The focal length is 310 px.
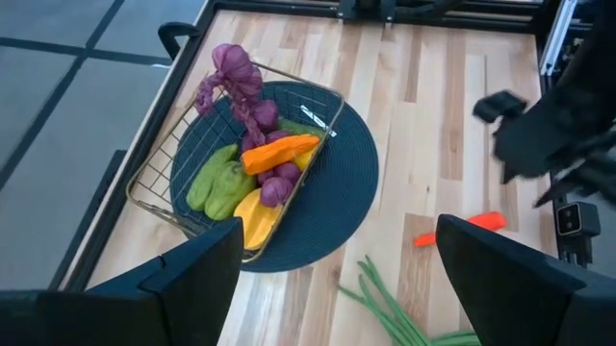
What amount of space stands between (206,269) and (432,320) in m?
0.46

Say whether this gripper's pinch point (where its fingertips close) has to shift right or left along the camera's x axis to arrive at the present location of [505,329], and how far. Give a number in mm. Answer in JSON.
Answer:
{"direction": "right", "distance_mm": 37}

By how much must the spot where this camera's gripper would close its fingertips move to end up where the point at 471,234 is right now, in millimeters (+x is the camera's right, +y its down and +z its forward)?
(35, -2, -22)

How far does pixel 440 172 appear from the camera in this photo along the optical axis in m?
0.54

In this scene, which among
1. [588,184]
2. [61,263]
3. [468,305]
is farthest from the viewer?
[61,263]

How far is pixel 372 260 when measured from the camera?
48.9cm

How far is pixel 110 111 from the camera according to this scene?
5.728 ft

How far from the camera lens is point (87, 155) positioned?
163.3 centimetres

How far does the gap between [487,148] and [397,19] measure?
353mm

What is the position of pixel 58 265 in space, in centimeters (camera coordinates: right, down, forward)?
(-114.4, 40.5, 139.4)

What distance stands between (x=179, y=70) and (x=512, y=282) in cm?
73.6

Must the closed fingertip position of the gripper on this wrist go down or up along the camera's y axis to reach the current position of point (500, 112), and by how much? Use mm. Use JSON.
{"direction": "up", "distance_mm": 92}

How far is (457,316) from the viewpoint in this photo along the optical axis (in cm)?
44.7

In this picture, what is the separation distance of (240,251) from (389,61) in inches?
25.27

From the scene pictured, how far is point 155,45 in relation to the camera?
1.96 meters

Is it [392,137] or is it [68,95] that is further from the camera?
[68,95]

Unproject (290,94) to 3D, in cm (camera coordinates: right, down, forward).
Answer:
(-4.3, -16.7, 63.7)

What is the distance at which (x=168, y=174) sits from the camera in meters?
0.58

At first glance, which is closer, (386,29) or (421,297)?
(421,297)

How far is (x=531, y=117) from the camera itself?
11.74 inches

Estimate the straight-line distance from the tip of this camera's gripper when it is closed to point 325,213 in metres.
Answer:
0.42

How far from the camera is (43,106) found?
1800 millimetres

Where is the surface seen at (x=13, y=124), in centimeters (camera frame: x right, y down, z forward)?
(-169.5, -29.7, 176.0)

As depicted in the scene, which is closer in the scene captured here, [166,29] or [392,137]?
[392,137]

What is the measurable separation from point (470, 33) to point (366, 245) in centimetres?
52.6

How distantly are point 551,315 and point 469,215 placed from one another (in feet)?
1.62

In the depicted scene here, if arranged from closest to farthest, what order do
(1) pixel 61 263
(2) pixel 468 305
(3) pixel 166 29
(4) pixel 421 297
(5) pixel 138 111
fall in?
1. (2) pixel 468 305
2. (4) pixel 421 297
3. (3) pixel 166 29
4. (1) pixel 61 263
5. (5) pixel 138 111
